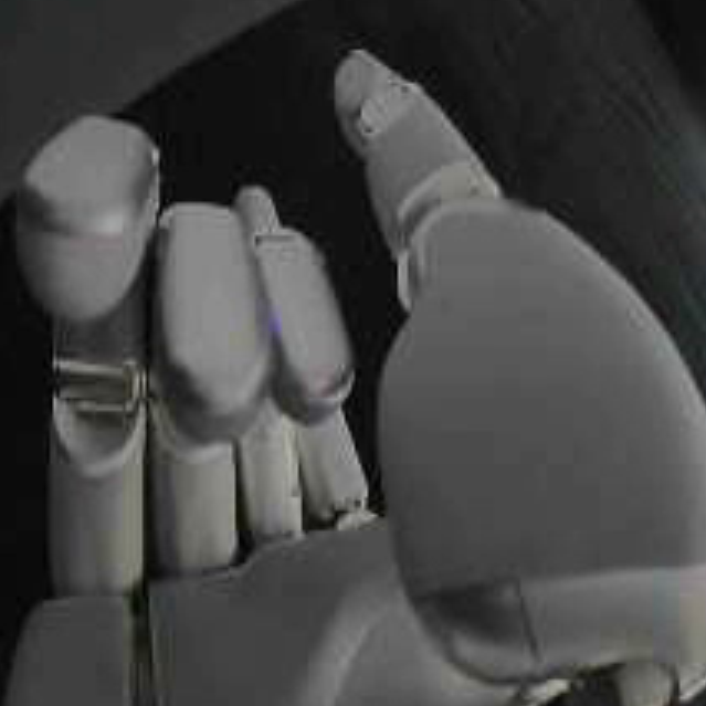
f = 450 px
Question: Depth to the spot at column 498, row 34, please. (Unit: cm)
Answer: 107.3 cm.

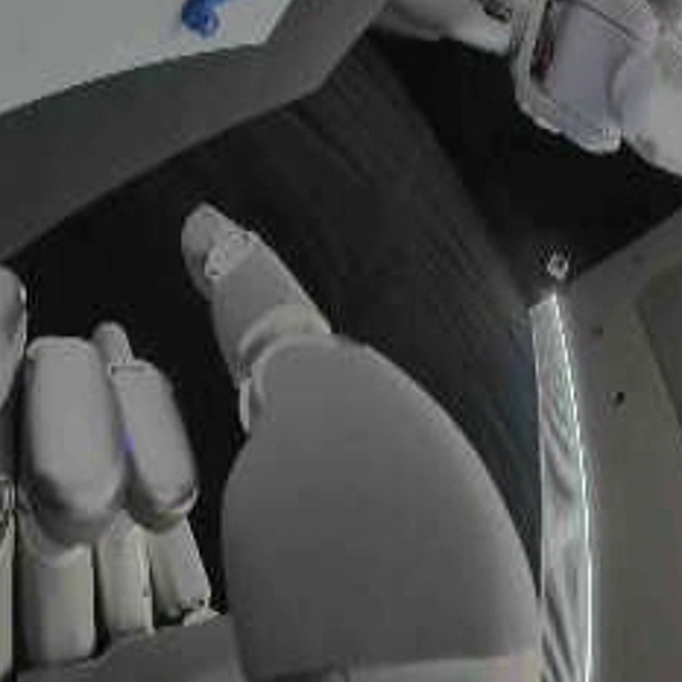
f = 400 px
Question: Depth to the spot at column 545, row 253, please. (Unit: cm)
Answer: 288.0 cm.

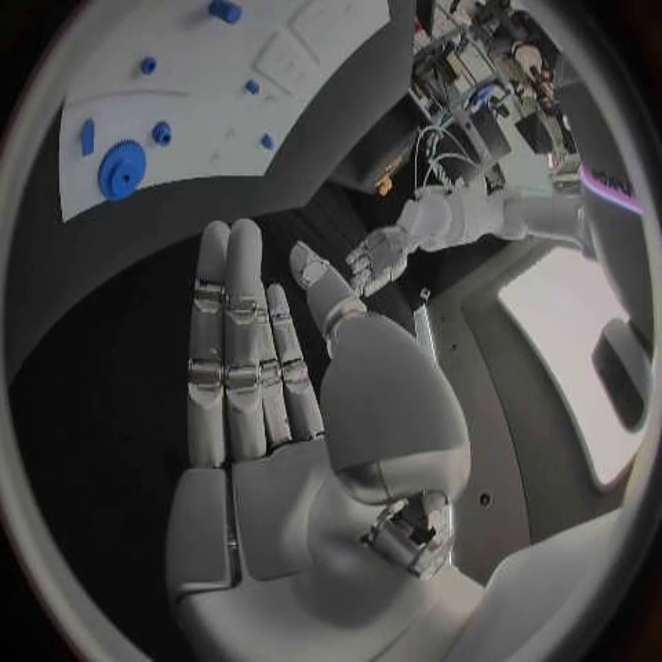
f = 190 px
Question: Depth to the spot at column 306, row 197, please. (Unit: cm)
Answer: 69.0 cm.

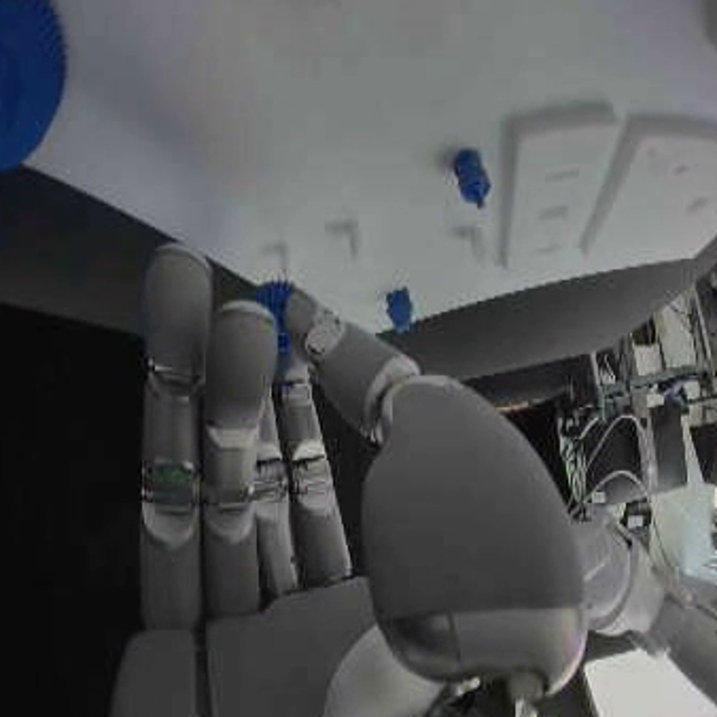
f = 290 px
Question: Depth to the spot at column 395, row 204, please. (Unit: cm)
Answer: 14.3 cm.

